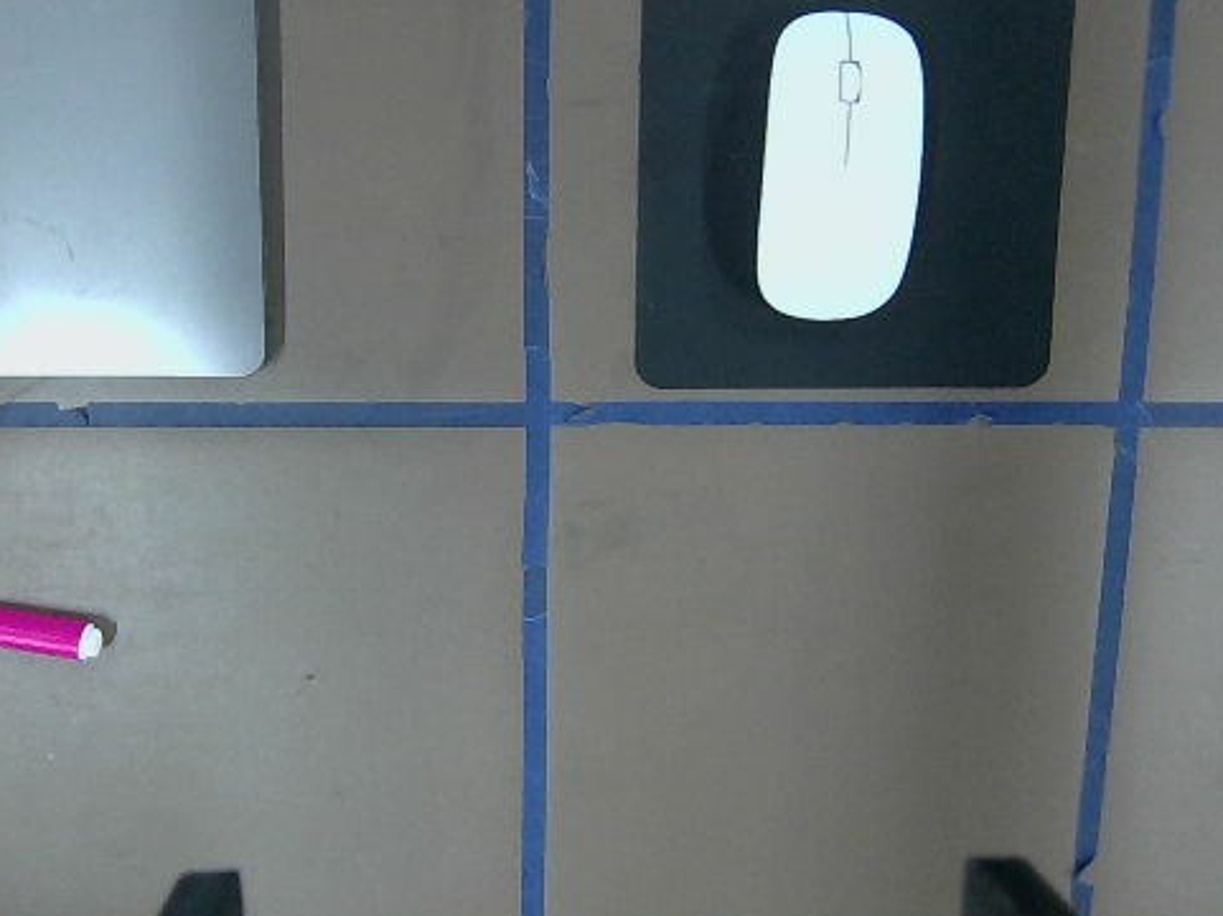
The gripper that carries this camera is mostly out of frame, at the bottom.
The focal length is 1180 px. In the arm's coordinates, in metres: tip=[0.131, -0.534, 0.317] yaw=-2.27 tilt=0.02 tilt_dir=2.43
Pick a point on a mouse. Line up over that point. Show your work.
Mouse: at (840, 192)
Spot straight below the gripper: (541, 519)
Offset right in the image ≈ 0.112 m
Offset up in the image ≈ 0.125 m
Image right, in the arm's axes = (cos(yaw), sin(yaw)) = (cos(-2.27), sin(-2.27)) = (-0.644, -0.765)
Image up, in the arm's axes = (-sin(yaw), cos(yaw)) = (0.765, -0.644)
Move = offset right · image right + offset up · image up = 0.112 · (-0.644, -0.765) + 0.125 · (0.765, -0.644) = (0.023, -0.166) m
Goal = tip + move = (0.131, -0.534) + (0.023, -0.166) = (0.154, -0.700) m
Distance to move = √(0.023² + (-0.166)²) = 0.168 m
Already lined up (within 0.02 m)? 0.168 ≥ 0.02, so no
